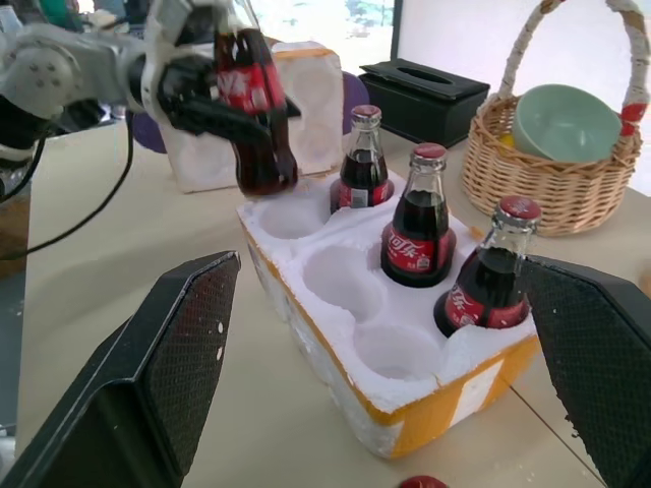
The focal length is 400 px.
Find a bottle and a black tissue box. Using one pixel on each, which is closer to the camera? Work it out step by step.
Bottle: pixel (486, 297), depth ≈ 27.2 cm
Black tissue box: pixel (428, 104), depth ≈ 65.8 cm
Compare the depths: 27.2 < 65.8
Closer: bottle
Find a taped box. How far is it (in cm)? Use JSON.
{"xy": [403, 381], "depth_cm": 25.8}
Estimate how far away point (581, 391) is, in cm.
7.6
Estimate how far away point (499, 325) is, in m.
0.277
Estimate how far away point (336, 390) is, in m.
0.303
